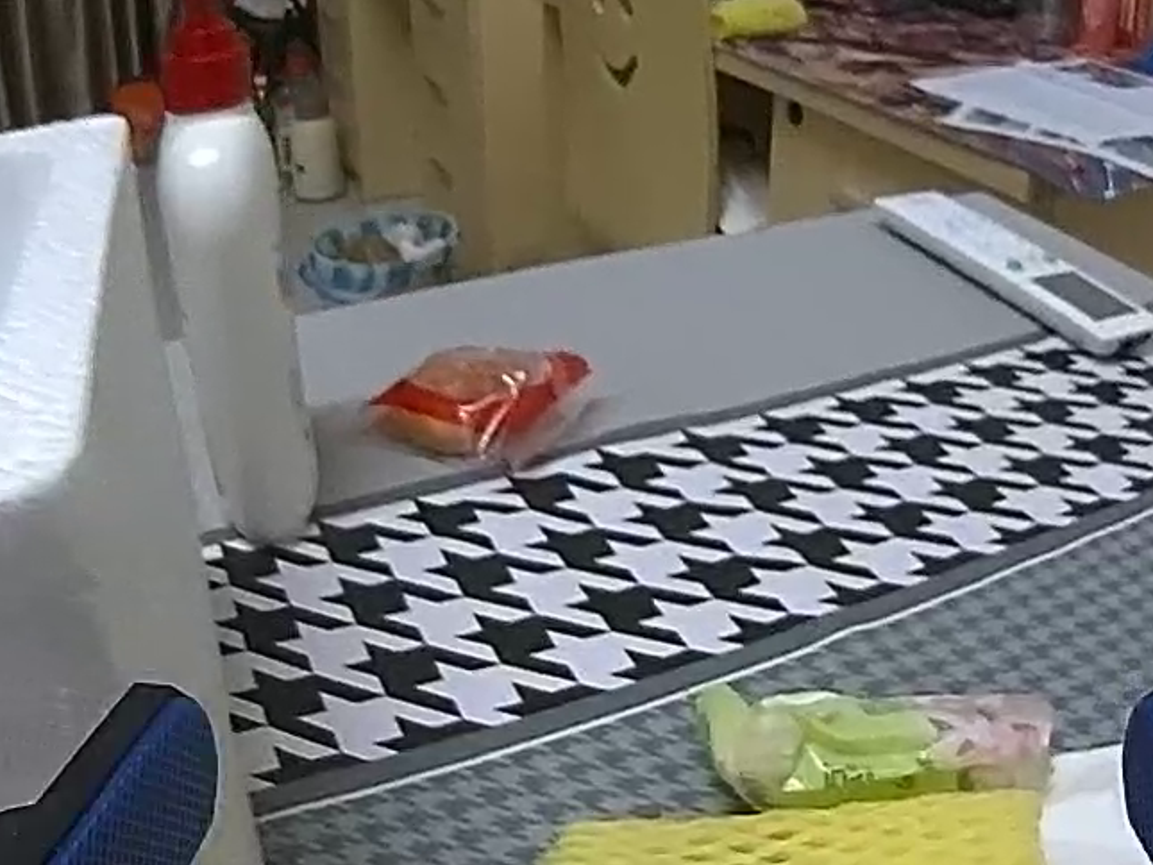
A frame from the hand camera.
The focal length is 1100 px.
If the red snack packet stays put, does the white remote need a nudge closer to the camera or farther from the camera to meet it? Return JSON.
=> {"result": "closer"}
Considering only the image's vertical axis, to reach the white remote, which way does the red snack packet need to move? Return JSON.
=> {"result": "up"}
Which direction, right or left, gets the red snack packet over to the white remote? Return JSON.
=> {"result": "right"}
